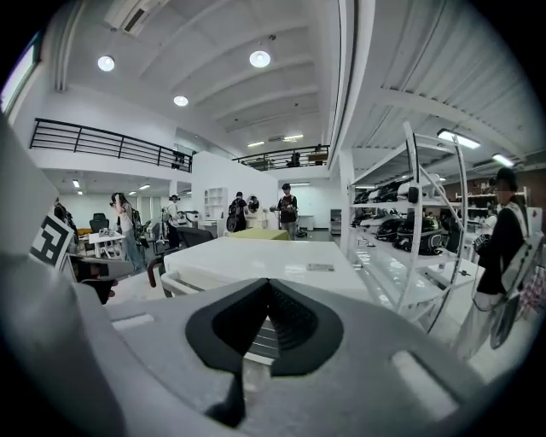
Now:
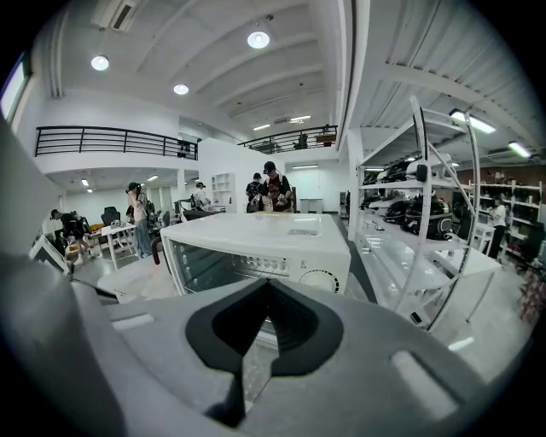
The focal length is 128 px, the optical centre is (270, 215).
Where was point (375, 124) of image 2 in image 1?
[366, 144]
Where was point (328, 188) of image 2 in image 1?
[319, 205]
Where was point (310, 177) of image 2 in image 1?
[301, 195]
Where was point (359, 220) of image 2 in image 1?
[351, 237]
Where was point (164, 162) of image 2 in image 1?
[157, 172]
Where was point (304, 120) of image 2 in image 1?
[297, 139]
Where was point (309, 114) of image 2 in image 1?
[302, 134]
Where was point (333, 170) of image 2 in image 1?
[324, 188]
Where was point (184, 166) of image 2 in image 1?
[177, 178]
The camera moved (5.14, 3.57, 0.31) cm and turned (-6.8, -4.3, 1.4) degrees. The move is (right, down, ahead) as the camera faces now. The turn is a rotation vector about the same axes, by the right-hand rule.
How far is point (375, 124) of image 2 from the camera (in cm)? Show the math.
In image 1: (366, 144)
Lens distortion: too large to triangulate
Depth ≈ 203.3 cm
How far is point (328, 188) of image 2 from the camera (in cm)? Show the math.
In image 1: (319, 205)
Lens distortion: small
With the camera's turn undone = (319, 205) rotated by (6.8, 4.3, -1.4) degrees = (331, 188)
Disparity in x = 331 - 328 = 3 px, too small to triangulate
Depth ≈ 506.6 cm
